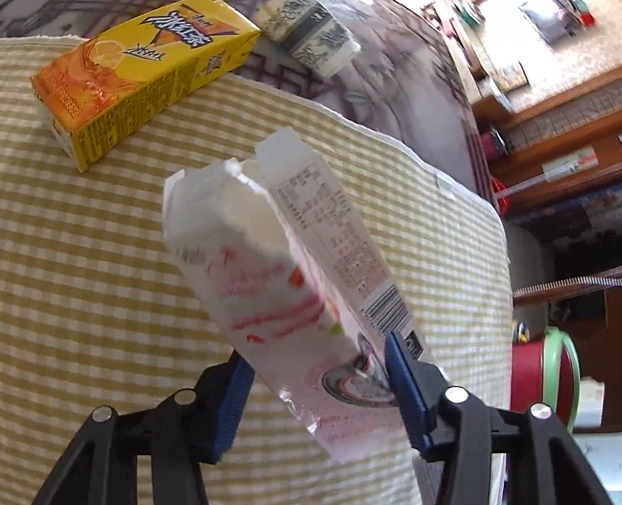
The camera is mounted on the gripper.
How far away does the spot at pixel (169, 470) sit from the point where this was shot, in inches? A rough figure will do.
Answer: Around 2 inches.
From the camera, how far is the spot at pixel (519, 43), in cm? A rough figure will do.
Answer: Roughly 184 centimeters.
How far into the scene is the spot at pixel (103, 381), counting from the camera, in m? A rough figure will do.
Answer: Approximately 0.10 meters.
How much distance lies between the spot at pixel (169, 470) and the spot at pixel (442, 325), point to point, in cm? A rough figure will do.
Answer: Looks like 23 centimeters.
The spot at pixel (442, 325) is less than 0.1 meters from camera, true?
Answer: no
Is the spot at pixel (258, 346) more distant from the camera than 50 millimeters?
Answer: yes
